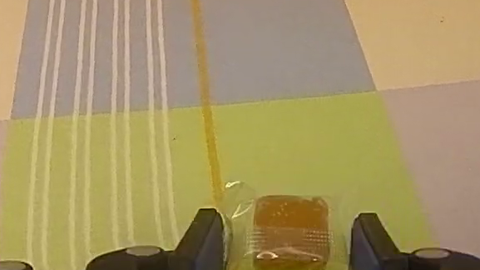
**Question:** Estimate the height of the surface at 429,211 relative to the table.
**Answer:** 0.0 centimetres.

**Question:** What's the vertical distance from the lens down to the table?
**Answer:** 18.8 centimetres.

